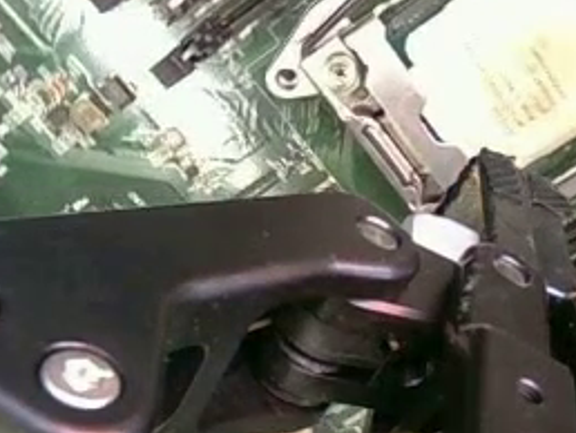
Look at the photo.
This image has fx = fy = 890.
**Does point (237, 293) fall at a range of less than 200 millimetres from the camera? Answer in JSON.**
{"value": true}

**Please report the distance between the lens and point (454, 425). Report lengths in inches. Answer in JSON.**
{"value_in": 3.3}

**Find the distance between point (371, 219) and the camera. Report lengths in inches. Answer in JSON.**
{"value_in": 4.5}

